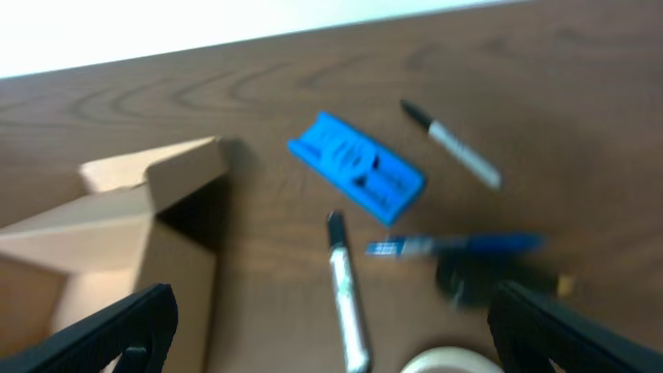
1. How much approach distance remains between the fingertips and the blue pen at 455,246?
16.7 centimetres
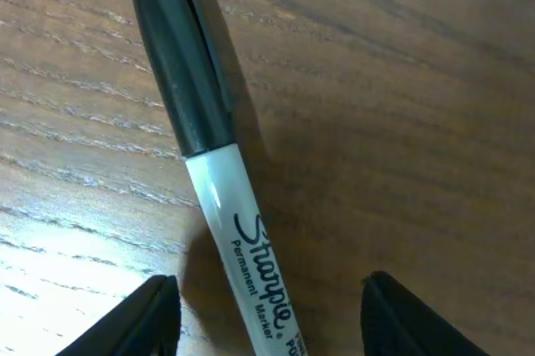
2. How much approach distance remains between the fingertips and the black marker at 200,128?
1.5 centimetres
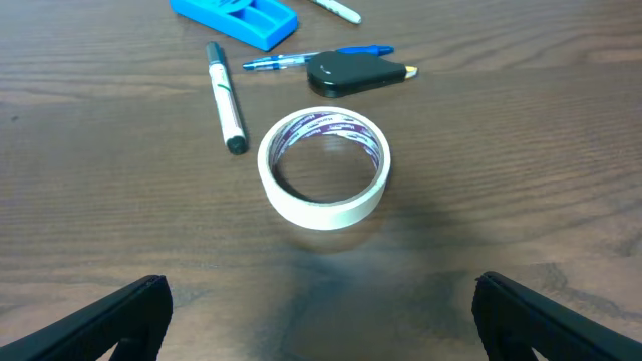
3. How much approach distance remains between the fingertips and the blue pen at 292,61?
25.2 centimetres
